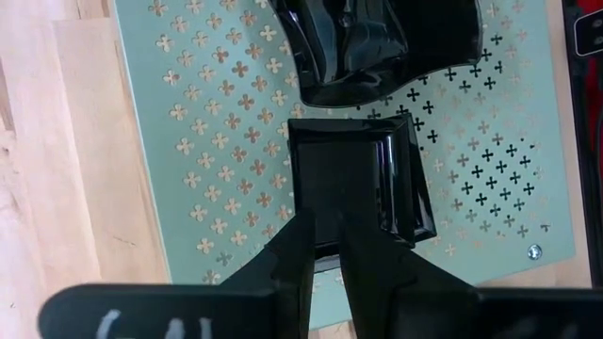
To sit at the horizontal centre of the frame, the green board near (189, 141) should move right.
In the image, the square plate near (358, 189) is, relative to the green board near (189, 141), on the right.
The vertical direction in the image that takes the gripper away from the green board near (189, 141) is down.
